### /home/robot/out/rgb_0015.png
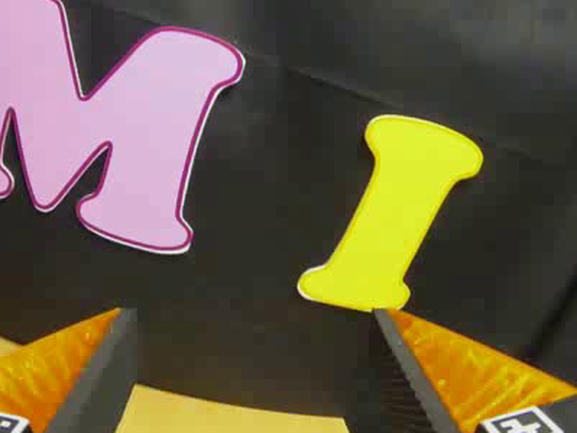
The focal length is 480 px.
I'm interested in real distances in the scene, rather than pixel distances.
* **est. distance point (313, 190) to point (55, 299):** 0.404 metres
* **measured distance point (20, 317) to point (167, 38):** 0.523 metres
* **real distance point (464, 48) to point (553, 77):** 0.151 metres
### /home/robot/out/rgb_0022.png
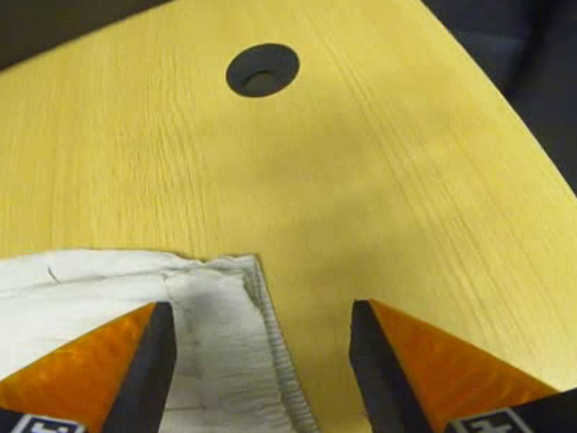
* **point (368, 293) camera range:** 0.234 metres
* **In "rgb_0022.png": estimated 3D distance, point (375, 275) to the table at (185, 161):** 0.145 metres
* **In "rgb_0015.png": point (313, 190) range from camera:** 0.564 metres
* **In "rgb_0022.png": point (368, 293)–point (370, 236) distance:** 0.036 metres
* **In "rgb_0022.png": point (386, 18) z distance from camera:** 0.329 metres
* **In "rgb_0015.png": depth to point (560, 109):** 0.552 metres
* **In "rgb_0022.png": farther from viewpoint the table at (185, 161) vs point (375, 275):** the table at (185, 161)
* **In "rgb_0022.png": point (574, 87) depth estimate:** 0.427 metres
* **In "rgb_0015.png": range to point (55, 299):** 0.604 metres
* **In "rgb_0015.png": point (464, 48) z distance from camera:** 0.508 metres
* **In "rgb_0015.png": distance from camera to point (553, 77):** 0.535 metres
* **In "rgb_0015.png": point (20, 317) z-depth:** 0.622 metres
